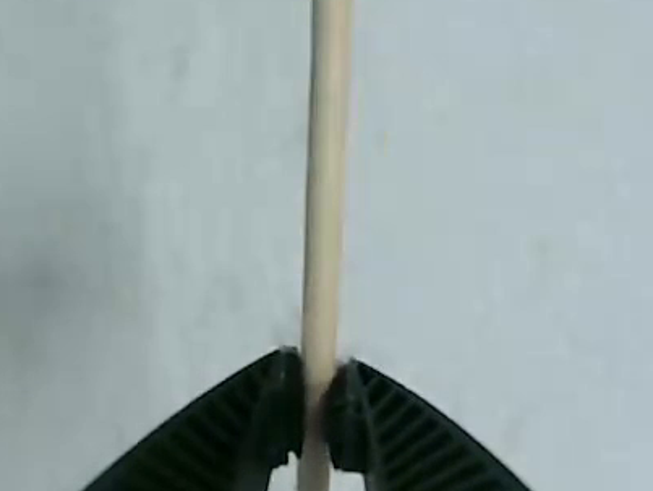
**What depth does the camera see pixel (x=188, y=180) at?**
Around 209mm.

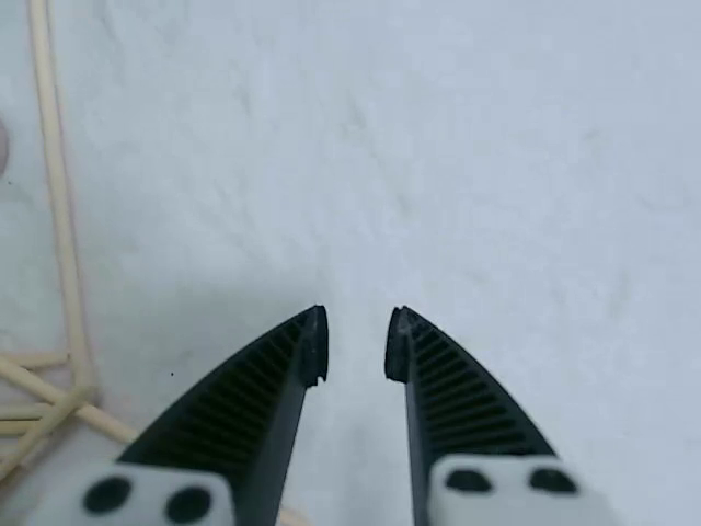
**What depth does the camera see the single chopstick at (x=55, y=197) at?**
Around 181mm.

